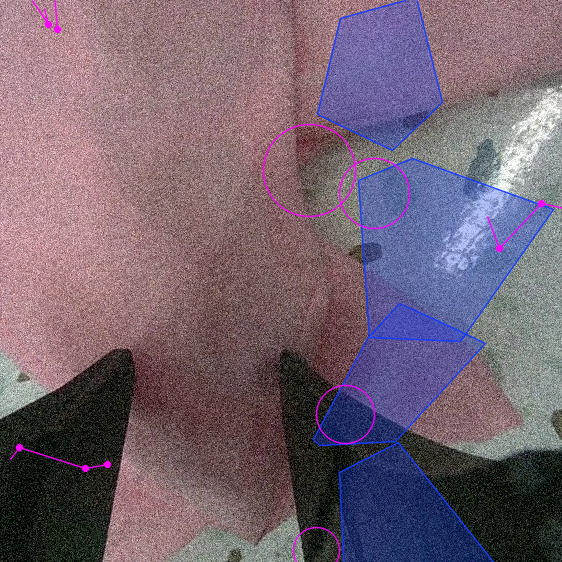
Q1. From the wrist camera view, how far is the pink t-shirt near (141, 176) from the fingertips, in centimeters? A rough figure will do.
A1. 6 centimeters.

